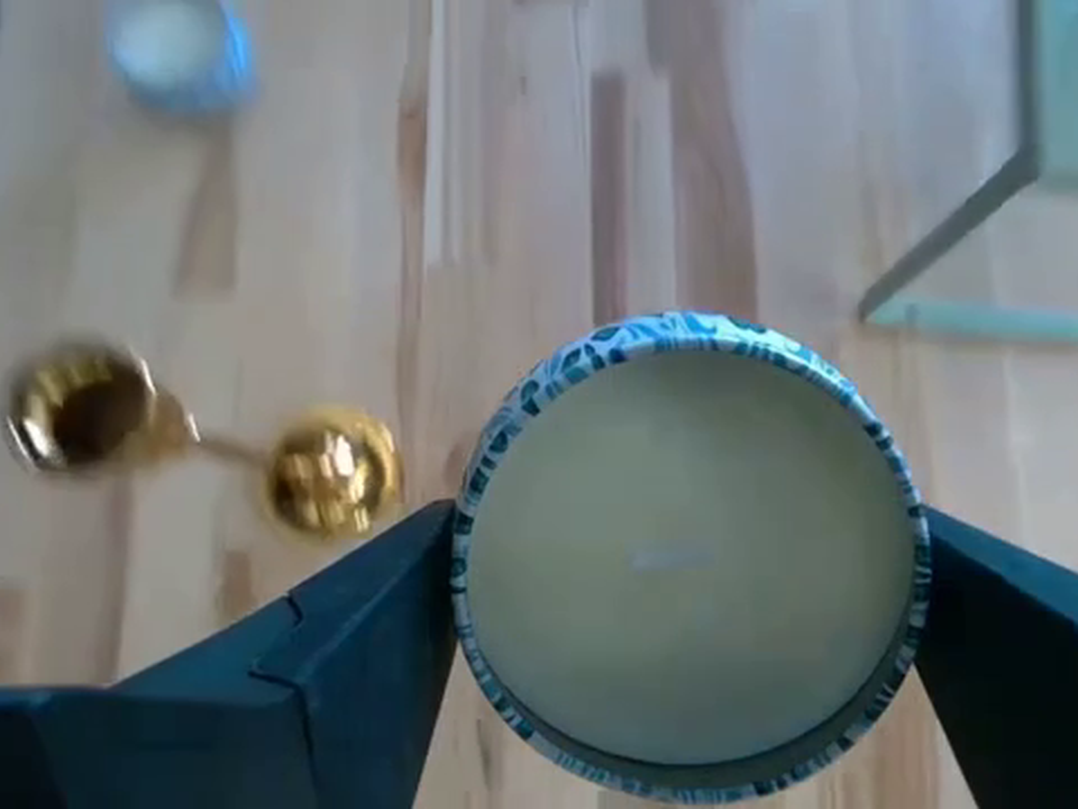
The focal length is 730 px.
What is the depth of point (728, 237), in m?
0.397
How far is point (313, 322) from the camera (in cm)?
37.0
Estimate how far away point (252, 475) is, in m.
0.354
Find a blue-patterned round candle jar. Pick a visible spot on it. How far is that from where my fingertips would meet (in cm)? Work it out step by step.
Where the fingertips would meet: pixel (690, 529), depth ≈ 10.9 cm
Blue-patterned round candle jar: pixel (692, 538), depth ≈ 9.3 cm
Forward = object depth − fingertip depth = 9.3 − 10.9 = -1.6 cm
Right of the fingertips ≈ -0.1 cm
Down from the fingertips ≈ -0.2 cm
Total distance = √(forward² + right² + down²) = √((-1.6)² + (-0.1)² + (-0.2)²) = 1.6 cm
